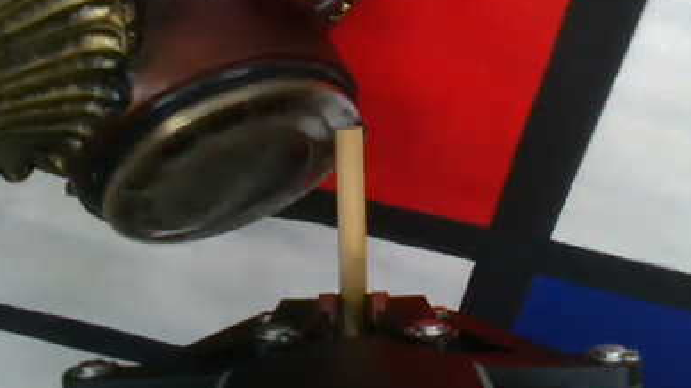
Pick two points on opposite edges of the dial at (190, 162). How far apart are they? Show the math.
Actual span ≈ 8.3 cm
Opposite edges: (82, 203), (351, 103)
Span in the image = √((351 − 82)² + (203 − 103)²) = 287 px
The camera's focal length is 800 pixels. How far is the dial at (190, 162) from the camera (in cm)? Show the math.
Depth = focal length × actual span ÷ span in the image = 800 × 8.3 ÷ 287 = 23.1 cm
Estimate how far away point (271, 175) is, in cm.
25.5
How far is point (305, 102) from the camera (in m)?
0.23
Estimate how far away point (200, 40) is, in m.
0.22
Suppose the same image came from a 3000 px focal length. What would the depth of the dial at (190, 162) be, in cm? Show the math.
Depth = focal length × actual span ÷ span in the image = 3000 × 8.3 ÷ 287 = 86.8 cm
